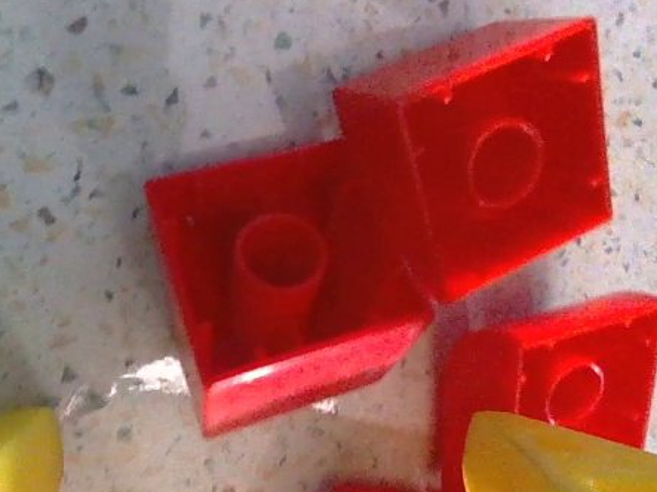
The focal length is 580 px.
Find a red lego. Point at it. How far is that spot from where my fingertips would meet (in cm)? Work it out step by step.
Where the fingertips would meet: pixel (261, 440), depth: about 9.3 cm
Red lego: pixel (476, 140), depth: about 7.8 cm
Forward = object depth - fingertip depth = 7.8 - 9.3 = -1.5 cm
Right of the fingertips: about 2.9 cm
Down from the fingertips: about -4.6 cm
Distance = sqrt(forward^2 + right^2 + down^2) = sqrt((-1.5)^2 + 2.9^2 + (-4.6)^2) = 5.6 cm
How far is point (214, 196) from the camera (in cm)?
8.4
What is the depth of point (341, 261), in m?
0.083
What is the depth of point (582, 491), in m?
0.065
